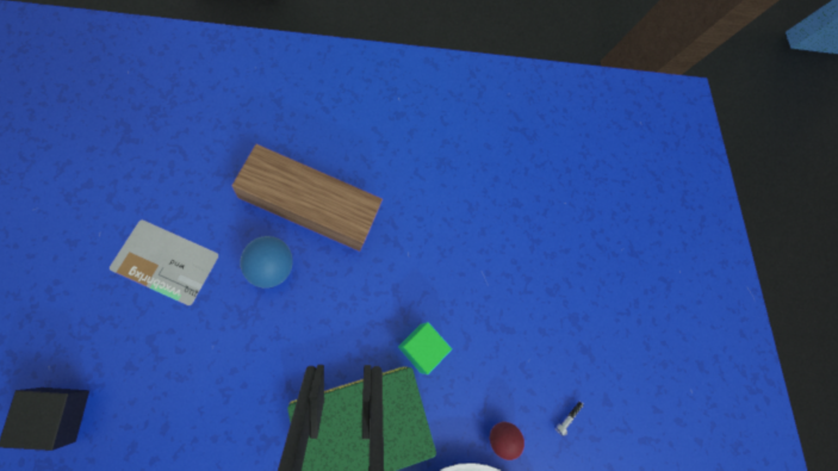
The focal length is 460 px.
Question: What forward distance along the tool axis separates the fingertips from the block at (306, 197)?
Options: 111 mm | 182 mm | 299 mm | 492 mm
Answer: 299 mm

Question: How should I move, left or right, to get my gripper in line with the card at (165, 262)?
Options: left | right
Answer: left

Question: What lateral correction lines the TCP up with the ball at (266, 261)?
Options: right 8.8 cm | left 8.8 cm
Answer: left 8.8 cm

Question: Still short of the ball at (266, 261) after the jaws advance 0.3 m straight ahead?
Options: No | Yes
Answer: No

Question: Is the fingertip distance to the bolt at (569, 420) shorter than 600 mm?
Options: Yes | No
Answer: Yes

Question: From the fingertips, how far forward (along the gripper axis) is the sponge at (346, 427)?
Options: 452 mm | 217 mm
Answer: 217 mm

